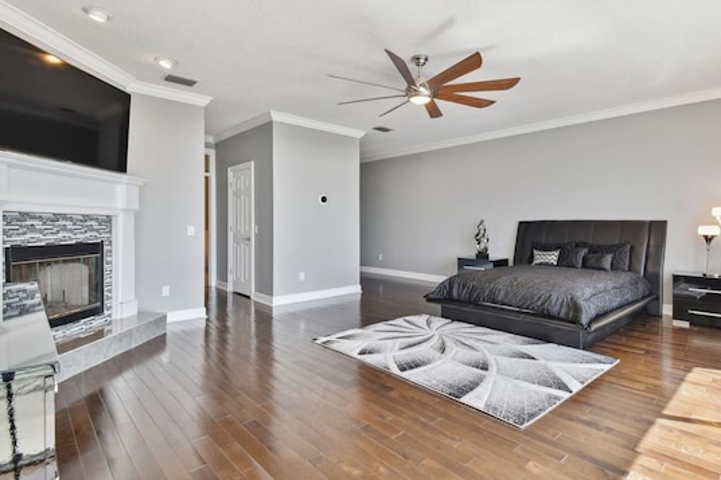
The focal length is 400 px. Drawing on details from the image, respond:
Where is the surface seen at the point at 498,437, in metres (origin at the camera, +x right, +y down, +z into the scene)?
(0.78, 1.10, 2.26)

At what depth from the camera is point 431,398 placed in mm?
2772

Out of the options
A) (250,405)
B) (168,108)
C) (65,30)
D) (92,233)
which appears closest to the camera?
(250,405)

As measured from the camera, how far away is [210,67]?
410 centimetres

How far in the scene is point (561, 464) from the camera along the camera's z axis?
200 centimetres

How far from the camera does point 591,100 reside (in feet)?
16.1

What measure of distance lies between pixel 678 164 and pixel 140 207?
6.55 metres

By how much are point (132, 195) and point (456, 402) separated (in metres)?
3.84

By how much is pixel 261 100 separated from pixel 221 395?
367 cm

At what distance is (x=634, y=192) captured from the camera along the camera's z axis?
5.26 metres

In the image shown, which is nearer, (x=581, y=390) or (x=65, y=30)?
(x=581, y=390)

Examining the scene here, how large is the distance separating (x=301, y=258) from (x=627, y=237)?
4605 mm

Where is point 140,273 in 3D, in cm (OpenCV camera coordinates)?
(-247, 37, 473)

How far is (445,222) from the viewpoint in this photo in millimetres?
7738

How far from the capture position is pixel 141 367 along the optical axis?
11.4ft

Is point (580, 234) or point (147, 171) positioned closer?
point (147, 171)

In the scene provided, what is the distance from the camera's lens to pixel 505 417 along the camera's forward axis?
2.46 metres

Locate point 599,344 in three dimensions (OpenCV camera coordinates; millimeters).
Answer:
(2369, 1034, 3887)

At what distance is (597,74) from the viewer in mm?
4068

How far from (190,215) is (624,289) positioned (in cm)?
516

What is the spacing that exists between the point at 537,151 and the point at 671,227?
2.16m

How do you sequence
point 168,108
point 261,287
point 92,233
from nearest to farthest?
point 92,233
point 168,108
point 261,287
